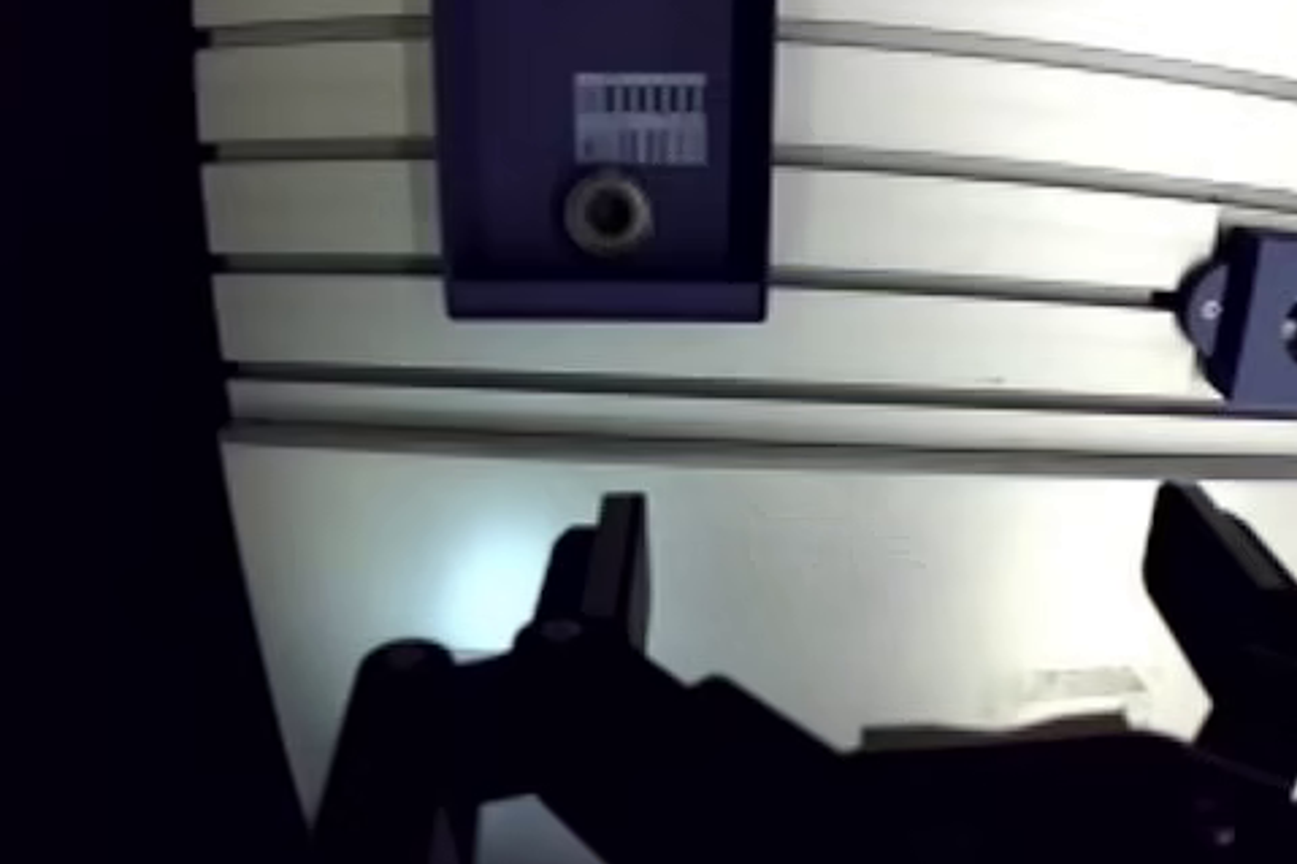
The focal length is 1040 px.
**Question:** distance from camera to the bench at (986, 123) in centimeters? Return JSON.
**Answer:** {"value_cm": 39.6}

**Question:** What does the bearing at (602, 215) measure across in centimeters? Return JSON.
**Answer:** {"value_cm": 3.3}

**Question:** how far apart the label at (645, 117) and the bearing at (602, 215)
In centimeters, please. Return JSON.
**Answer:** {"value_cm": 4.2}

